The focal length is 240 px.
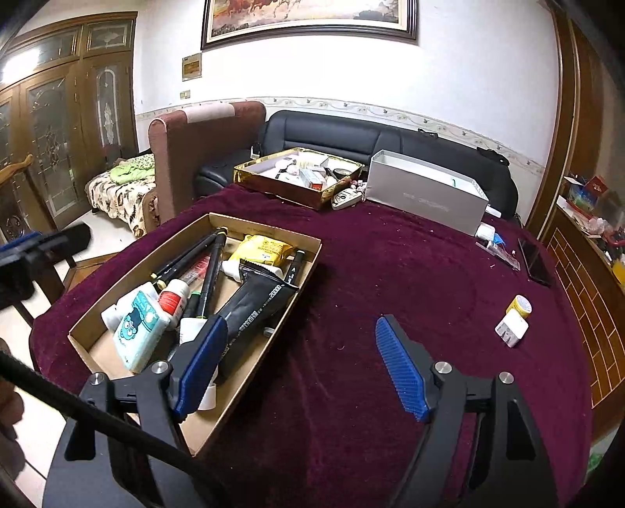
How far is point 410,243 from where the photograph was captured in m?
0.42

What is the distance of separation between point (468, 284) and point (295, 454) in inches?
14.17

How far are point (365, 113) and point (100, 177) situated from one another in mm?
2558

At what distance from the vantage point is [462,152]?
1181 mm

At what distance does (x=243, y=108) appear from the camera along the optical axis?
1.48m

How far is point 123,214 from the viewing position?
155.2 cm

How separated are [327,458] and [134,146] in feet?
11.87

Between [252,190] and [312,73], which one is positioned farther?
[312,73]

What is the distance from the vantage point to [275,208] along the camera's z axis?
0.48 metres

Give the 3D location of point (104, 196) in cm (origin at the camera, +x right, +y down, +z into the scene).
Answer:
(-178.8, -56.0, 160.6)

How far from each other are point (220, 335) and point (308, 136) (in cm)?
162.1

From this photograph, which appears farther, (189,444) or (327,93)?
(327,93)

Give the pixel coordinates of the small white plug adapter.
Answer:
(512, 328)

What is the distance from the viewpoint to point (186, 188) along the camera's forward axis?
4.403 feet

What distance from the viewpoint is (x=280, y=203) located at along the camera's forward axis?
49.5cm

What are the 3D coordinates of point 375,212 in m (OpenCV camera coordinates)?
(0.162, -0.097, 0.495)

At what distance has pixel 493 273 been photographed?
356mm
